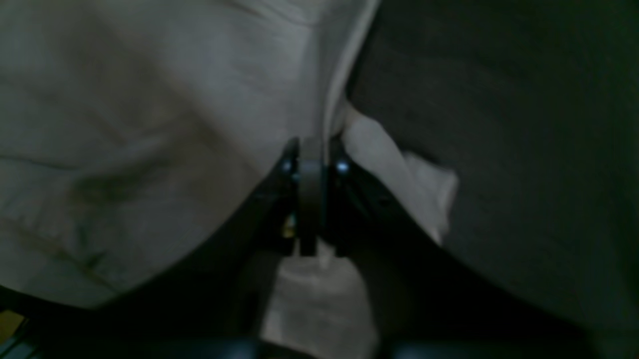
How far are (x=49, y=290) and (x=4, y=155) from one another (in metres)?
0.10

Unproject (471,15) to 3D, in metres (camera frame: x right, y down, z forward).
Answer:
(0.083, -0.090, 0.149)

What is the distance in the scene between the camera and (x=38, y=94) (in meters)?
0.17

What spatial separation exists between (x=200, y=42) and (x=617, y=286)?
30.1cm

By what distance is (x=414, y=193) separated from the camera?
0.16 metres

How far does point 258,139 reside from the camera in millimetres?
149

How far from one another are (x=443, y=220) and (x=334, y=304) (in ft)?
0.28

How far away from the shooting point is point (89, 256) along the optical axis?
18.8 centimetres

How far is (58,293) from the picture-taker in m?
0.19

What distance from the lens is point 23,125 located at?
0.17m

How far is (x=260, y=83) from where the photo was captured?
0.474ft

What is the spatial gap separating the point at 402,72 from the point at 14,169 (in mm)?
259

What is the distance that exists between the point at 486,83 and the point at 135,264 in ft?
0.83

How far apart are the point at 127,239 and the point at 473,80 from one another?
0.24 m

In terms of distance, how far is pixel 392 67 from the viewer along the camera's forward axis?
0.508ft

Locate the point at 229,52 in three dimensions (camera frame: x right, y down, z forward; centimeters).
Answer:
(-4.8, -6.8, 14.4)

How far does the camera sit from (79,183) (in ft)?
0.58

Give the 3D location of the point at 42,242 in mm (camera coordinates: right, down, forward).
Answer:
(-193, 43, 187)
